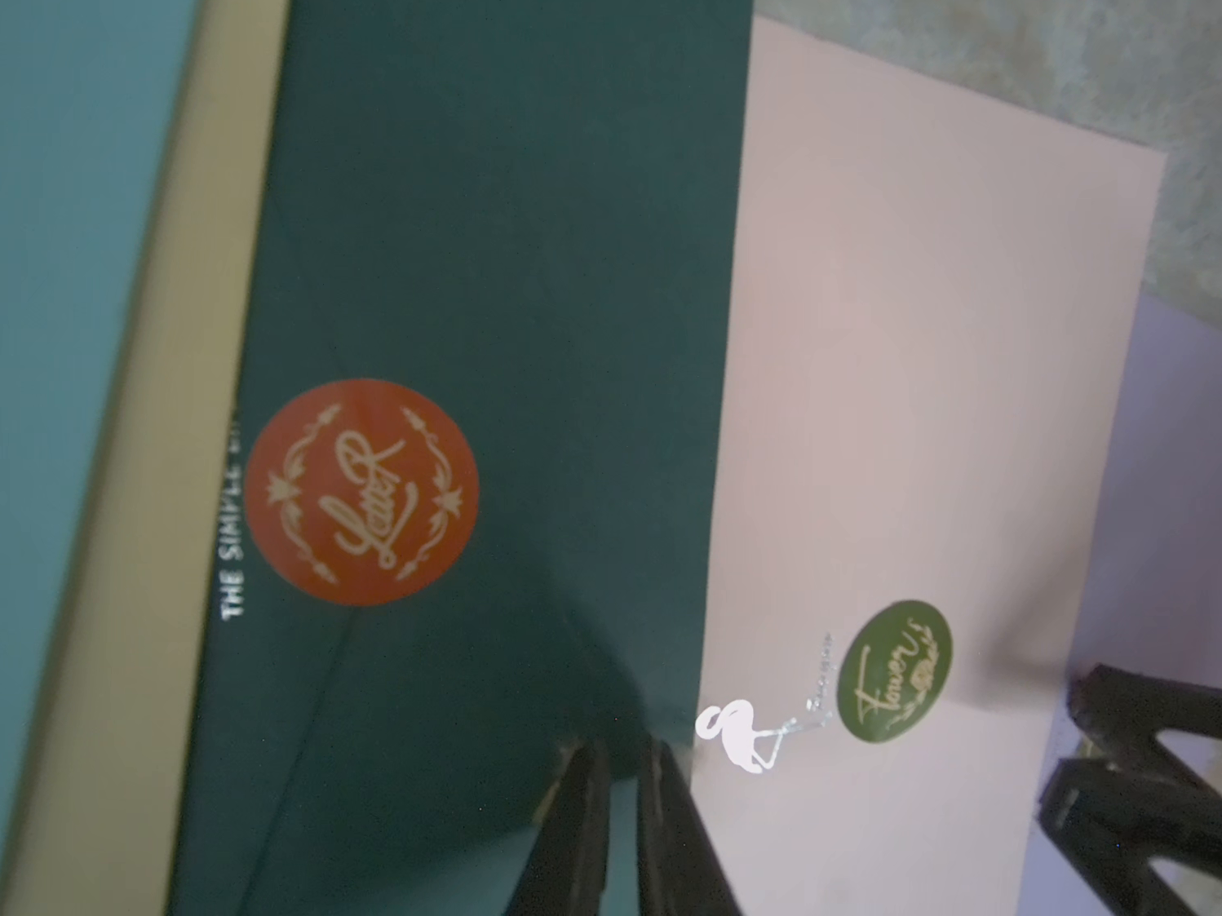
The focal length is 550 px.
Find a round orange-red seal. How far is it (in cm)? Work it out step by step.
Position in the image: (361, 493)
Edge pixels: (326, 599), (397, 385)
Size in the image = √((397 - 326)² + (599 - 385)²) = 225 px
Actual size ≈ 2.9 cm
Depth = focal length · actual size / size in the image = 550 · 2.9 / 225 = 7.1 cm
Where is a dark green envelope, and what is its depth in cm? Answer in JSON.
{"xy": [458, 233], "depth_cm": 7.5}
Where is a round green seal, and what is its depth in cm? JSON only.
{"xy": [892, 673], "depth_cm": 11.6}
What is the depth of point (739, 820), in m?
0.108
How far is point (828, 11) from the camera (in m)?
0.091
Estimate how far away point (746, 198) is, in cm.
9.0
